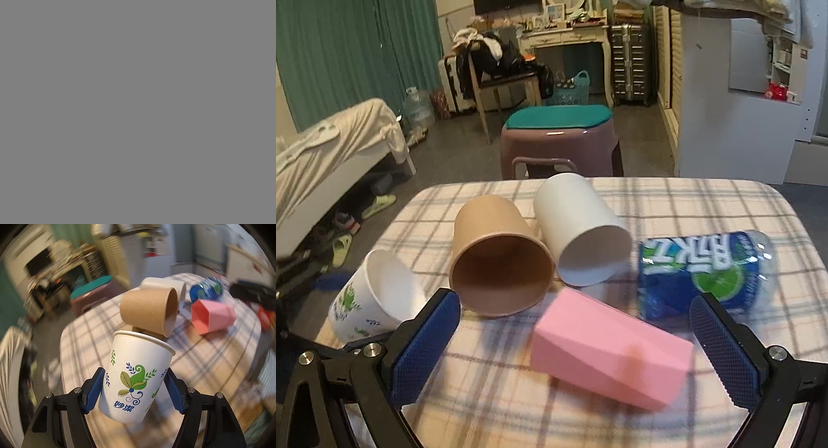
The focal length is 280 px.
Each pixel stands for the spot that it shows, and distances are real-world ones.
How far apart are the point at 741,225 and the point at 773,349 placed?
0.264m

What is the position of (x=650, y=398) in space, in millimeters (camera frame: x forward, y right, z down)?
(132, 55, 104)

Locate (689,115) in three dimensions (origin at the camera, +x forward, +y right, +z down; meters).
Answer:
(0.994, 0.569, -0.456)

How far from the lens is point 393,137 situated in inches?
56.61

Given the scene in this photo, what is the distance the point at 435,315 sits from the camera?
0.296ft

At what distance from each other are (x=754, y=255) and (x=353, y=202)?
2.027 metres

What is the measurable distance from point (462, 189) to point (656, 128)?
1.658 m

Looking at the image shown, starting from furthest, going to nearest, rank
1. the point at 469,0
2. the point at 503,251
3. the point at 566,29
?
the point at 469,0 > the point at 566,29 > the point at 503,251

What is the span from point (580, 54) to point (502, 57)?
87.1 centimetres

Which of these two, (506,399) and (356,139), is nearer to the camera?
(506,399)

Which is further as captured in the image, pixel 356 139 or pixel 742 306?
pixel 356 139

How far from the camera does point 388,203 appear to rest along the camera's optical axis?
57.22 inches

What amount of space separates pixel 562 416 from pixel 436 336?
0.439 feet

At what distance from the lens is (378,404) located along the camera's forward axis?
47 mm

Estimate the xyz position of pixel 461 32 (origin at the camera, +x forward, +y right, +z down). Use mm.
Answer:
(1473, -648, -1279)

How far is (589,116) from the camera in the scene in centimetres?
72.0

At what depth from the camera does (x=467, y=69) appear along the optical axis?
1542 mm

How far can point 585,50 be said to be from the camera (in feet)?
6.614

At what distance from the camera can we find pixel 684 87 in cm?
92.5

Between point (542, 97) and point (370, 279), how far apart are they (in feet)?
5.544

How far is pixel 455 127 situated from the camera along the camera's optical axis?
234.3 cm

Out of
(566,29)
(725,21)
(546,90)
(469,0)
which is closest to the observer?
(725,21)

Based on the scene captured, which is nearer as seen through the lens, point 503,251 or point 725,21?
point 503,251
